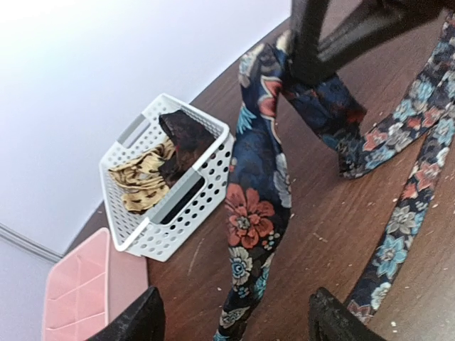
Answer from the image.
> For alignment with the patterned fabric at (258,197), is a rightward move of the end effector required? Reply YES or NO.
YES
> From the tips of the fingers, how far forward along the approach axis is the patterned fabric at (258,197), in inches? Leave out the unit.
1.3
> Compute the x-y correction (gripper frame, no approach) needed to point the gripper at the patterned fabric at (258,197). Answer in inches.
right 0.4 / up 1.3
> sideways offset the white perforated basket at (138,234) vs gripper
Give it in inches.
left 4.6
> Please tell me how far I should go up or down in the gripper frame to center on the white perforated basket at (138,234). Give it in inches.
down 3.3
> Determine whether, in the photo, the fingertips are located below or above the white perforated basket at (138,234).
below
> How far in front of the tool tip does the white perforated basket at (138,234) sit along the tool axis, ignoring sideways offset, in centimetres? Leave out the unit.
14.9
